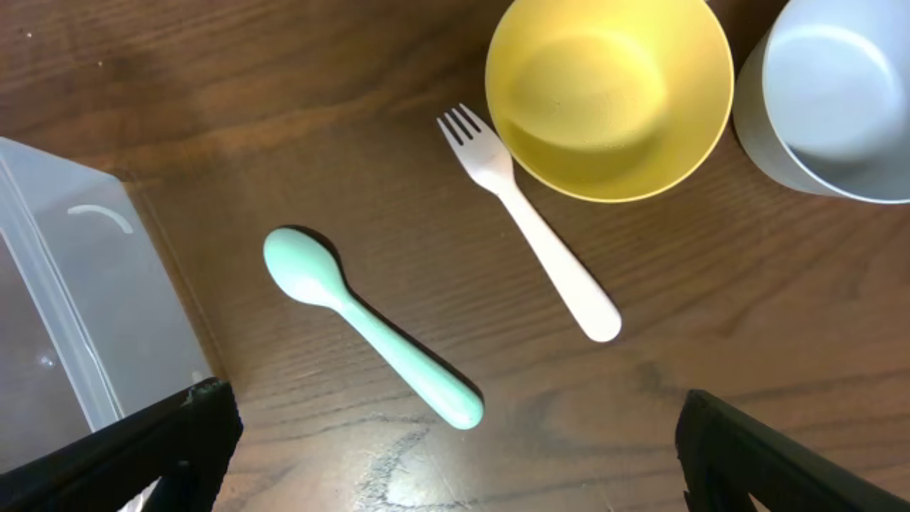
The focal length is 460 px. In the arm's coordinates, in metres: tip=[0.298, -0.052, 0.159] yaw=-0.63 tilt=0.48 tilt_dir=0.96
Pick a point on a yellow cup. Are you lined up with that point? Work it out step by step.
Yellow cup: at (612, 68)
Spot straight below the gripper: (454, 330)
Error right in the picture ≈ 0.089 m
Error up in the picture ≈ 0.151 m
Picture right, in the arm's axes = (cos(yaw), sin(yaw)) = (cos(-0.63), sin(-0.63)) = (0.808, -0.589)
Picture up, in the arm's axes = (-sin(yaw), cos(yaw)) = (0.589, 0.808)
Move = error right × picture right + error up × picture up = 0.089 × (0.808, -0.589) + 0.151 × (0.589, 0.808) = (0.161, 0.070) m
Target = tip + move = (0.298, -0.052) + (0.161, 0.070) = (0.459, 0.018) m
Length of the move = √(0.161² + 0.070²) = 0.176 m
Lined up (within 0.02 m)? 0.176 ≥ 0.02, so no
